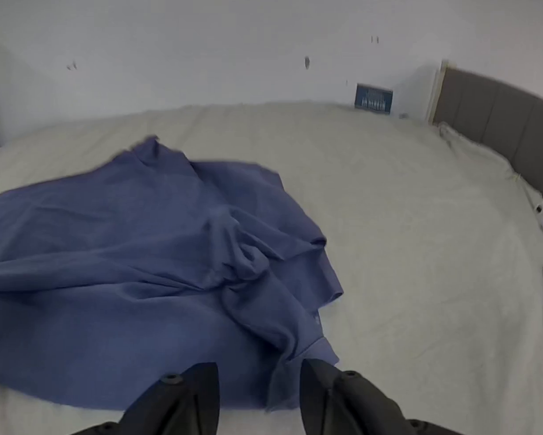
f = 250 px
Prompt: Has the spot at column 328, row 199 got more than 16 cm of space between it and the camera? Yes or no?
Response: Yes

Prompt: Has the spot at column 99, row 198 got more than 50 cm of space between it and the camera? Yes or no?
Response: No

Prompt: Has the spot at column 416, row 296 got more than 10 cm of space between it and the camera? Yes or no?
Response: Yes

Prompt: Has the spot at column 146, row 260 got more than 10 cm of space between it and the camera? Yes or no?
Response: Yes

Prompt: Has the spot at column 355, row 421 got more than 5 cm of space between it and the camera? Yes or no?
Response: Yes

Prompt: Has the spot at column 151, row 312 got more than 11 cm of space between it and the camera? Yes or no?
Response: Yes

